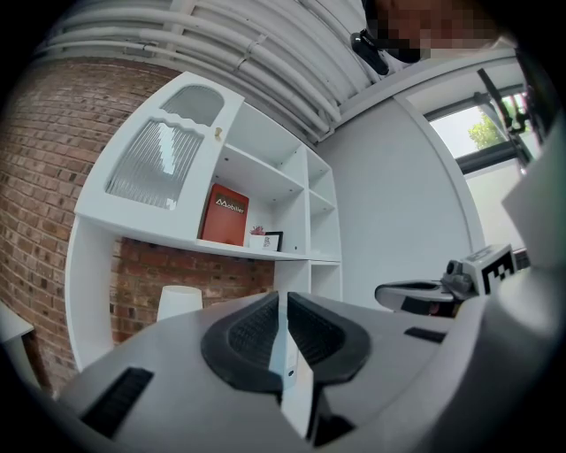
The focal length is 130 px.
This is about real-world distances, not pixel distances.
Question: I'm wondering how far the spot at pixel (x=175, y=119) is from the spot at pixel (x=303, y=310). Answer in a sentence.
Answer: The distance from the spot at pixel (x=303, y=310) to the spot at pixel (x=175, y=119) is 20.7 inches.

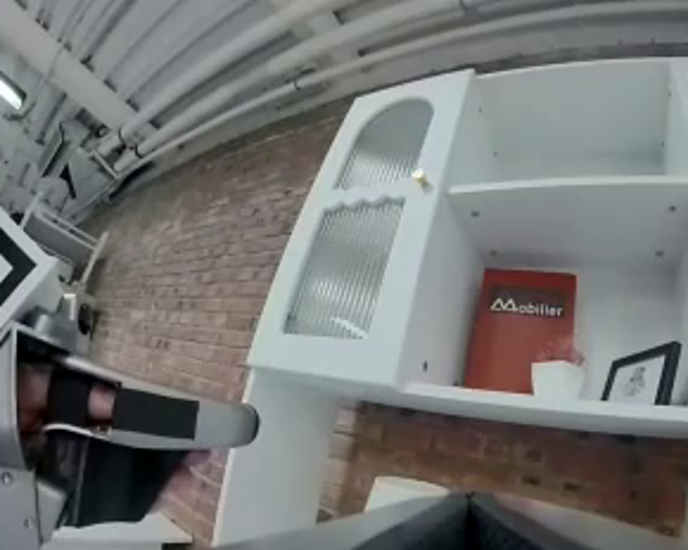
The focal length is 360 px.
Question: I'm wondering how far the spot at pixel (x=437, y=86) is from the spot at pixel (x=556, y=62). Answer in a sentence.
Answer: The distance from the spot at pixel (x=556, y=62) to the spot at pixel (x=437, y=86) is 29.1 inches.

